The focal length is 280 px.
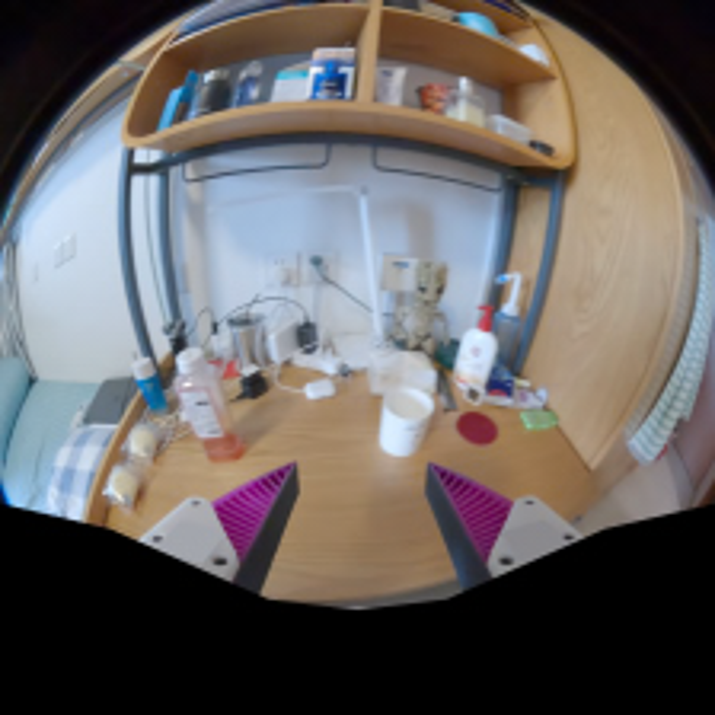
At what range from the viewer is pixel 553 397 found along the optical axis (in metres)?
0.498

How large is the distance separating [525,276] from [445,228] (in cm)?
23.0

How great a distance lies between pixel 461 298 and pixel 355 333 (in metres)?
0.306

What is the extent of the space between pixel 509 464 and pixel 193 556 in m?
0.485

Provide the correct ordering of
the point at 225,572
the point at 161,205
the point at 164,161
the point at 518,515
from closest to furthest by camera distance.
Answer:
the point at 225,572
the point at 518,515
the point at 164,161
the point at 161,205

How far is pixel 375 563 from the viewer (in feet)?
0.912

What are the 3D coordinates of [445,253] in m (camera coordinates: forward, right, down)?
(0.649, 0.220, -0.259)

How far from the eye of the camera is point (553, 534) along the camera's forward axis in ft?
0.203

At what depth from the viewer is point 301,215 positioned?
56.0 centimetres

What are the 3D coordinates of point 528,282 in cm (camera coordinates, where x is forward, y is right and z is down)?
(56.2, 40.7, -17.7)

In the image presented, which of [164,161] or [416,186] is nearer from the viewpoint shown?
[164,161]

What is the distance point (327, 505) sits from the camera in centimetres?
35.0

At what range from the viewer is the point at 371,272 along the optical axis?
1.925 ft

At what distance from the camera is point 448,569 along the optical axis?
10.36 inches

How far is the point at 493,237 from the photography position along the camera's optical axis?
62.8 centimetres

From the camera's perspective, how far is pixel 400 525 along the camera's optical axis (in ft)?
1.070

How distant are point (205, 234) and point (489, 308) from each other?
0.646 meters

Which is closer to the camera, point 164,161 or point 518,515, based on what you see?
point 518,515

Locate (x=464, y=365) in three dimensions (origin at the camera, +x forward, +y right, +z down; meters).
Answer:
(0.558, 0.223, 0.019)

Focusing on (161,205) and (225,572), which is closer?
(225,572)

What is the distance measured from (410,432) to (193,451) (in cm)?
36.7

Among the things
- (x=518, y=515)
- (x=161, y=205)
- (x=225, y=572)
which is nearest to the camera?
(x=225, y=572)

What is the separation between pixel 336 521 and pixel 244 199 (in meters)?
0.648
